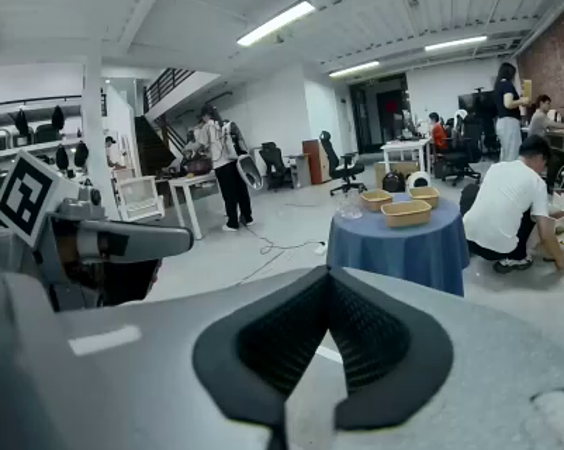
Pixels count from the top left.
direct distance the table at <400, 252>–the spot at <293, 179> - 3.87 metres
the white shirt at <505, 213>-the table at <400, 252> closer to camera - The table
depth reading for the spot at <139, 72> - 5.65 metres
